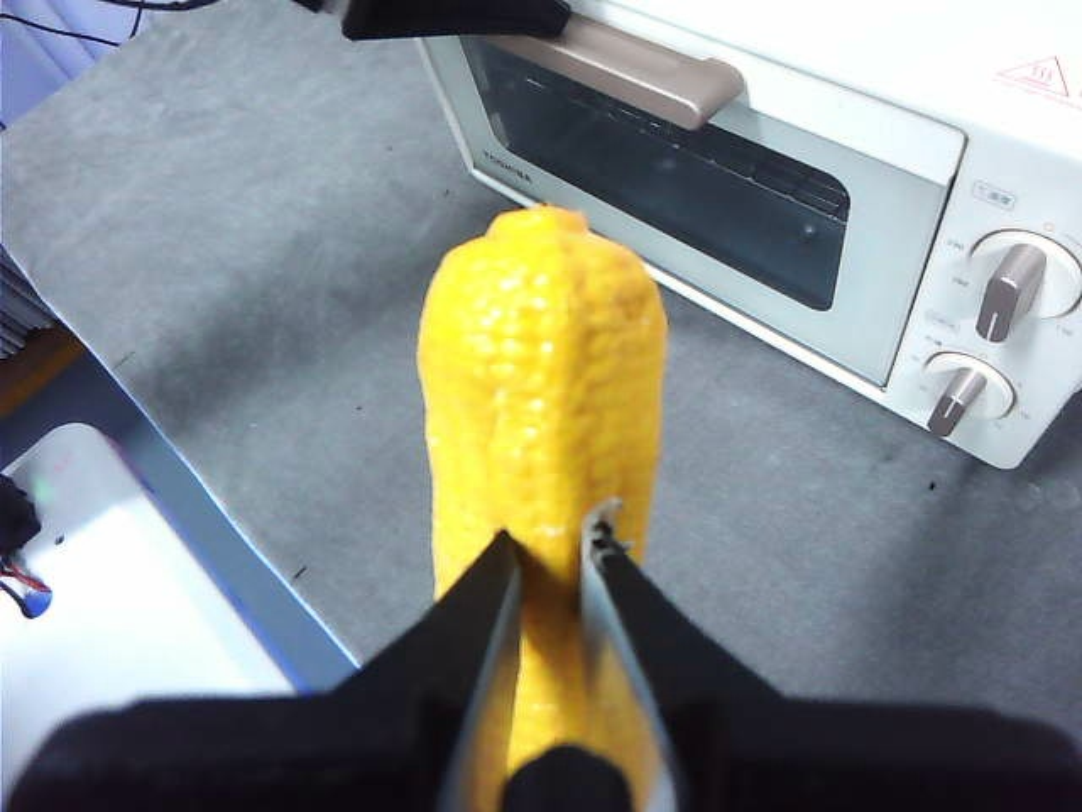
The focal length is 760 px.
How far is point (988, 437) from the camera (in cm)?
33.5
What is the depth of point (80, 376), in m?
1.61
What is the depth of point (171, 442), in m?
0.48
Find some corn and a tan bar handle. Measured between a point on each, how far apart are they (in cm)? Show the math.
Corn: pixel (543, 322), depth ≈ 11.5 cm
Tan bar handle: pixel (682, 88), depth ≈ 27.6 cm
Difference in the image plane ≈ 11.2 cm
Depth difference = 27.6 − 11.5 = 16.1 cm
Distance = √(difference in the image plane² + depth difference²) = √(11.2² + 16.1²) = 19.6 cm
